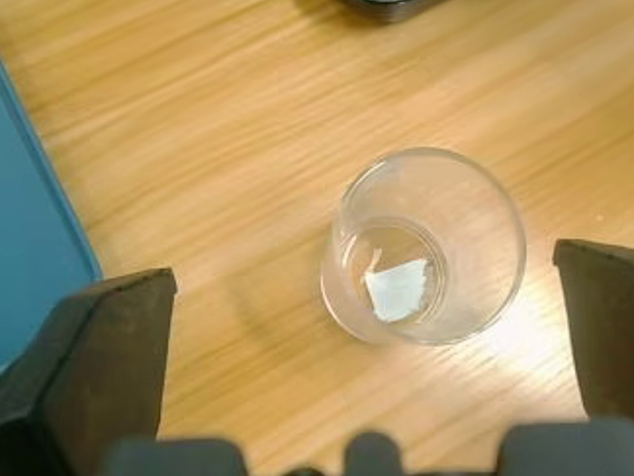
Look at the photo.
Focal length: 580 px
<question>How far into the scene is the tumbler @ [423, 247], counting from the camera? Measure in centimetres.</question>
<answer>Around 29.2 cm</answer>
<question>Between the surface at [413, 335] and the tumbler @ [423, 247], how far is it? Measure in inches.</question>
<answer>Around 1.8 in</answer>
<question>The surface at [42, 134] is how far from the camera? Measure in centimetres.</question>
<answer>Around 28.4 cm</answer>
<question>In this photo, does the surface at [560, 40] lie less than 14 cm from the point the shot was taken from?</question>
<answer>No</answer>
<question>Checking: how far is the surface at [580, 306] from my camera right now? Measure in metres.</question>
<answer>Around 0.109 m</answer>
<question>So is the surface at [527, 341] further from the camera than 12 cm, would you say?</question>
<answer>Yes</answer>
